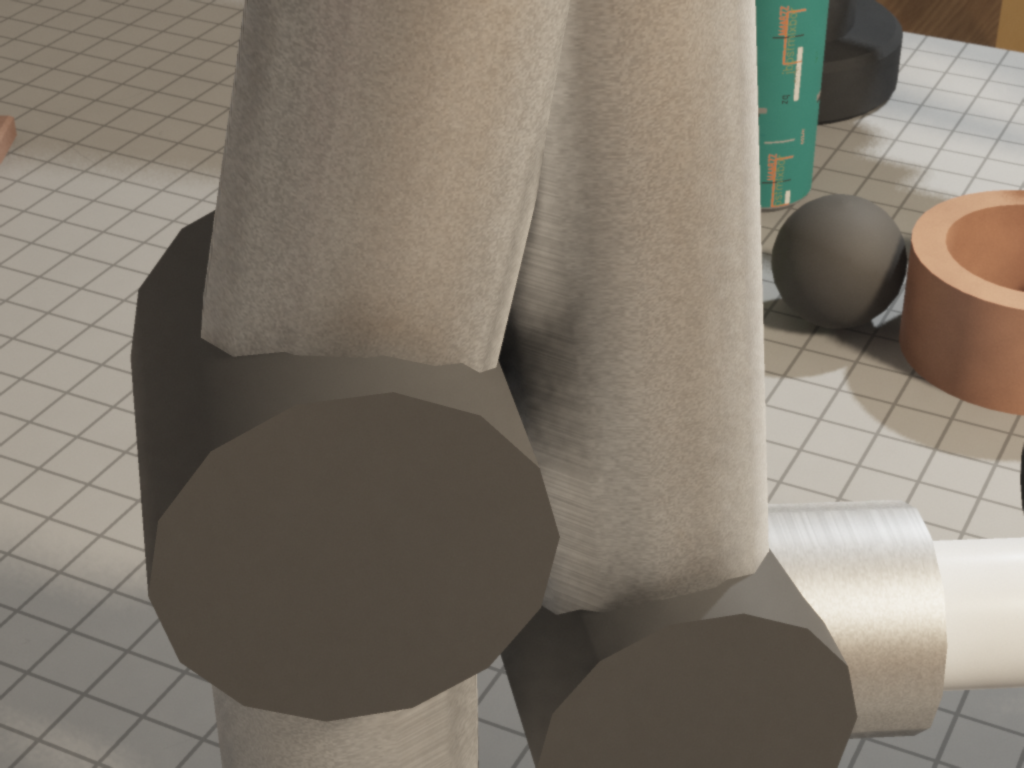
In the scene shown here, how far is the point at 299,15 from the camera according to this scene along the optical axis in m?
0.326

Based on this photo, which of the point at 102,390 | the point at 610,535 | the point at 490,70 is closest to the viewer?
the point at 490,70

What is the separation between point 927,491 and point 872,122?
1.057ft

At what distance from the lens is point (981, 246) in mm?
790

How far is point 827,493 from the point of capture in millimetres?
692

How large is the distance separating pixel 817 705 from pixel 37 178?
58.2 centimetres

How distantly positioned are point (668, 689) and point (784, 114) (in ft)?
1.509

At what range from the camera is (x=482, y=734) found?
0.587 m

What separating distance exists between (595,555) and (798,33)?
1.496ft

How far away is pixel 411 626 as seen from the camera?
376mm

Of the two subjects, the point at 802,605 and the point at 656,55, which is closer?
the point at 656,55

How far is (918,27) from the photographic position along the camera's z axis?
9.394 feet

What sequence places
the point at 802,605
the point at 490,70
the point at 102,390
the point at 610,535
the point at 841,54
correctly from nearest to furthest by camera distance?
the point at 490,70, the point at 610,535, the point at 802,605, the point at 102,390, the point at 841,54

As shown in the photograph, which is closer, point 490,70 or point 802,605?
point 490,70

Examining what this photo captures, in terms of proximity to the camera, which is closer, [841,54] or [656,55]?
[656,55]

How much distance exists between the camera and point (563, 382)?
39.8 centimetres

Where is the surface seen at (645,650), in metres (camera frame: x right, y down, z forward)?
(0.031, 0.062, 0.432)

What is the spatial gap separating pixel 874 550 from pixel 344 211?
0.196 m

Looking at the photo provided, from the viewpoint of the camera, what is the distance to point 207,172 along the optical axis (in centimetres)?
91.7

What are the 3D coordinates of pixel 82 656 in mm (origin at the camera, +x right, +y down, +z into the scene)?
(-144, 91, 618)

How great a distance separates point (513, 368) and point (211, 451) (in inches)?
3.46

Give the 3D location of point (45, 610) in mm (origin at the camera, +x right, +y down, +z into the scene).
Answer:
(-161, 78, 638)

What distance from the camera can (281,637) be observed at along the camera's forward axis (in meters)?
0.370
